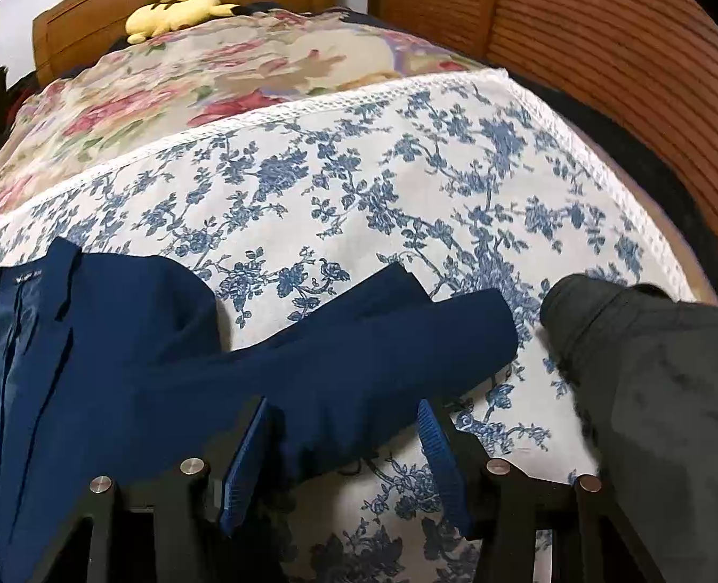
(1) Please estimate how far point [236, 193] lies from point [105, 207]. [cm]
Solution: ~16.6 centimeters.
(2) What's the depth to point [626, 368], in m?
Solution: ~0.121 meters.
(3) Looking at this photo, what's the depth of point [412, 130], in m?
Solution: ~0.312 meters.
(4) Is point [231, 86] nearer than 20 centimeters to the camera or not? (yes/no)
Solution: No.
